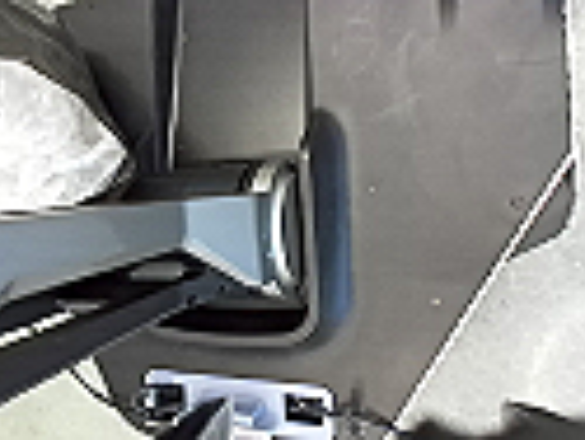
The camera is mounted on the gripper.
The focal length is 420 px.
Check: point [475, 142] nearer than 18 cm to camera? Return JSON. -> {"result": false}
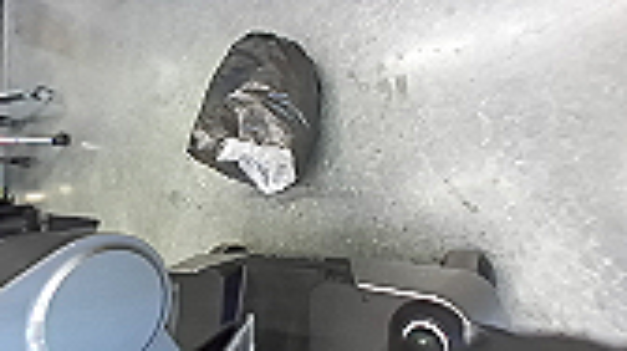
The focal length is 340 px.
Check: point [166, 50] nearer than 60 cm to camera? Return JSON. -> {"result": false}
